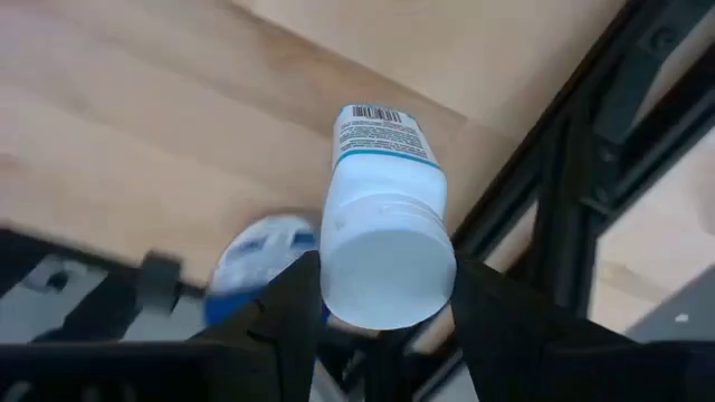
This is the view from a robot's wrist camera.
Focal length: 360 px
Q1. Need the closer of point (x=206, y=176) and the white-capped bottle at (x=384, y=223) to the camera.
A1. the white-capped bottle at (x=384, y=223)

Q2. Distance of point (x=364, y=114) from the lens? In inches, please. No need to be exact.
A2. 5 inches

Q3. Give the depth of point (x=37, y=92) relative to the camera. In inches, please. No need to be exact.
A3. 8 inches

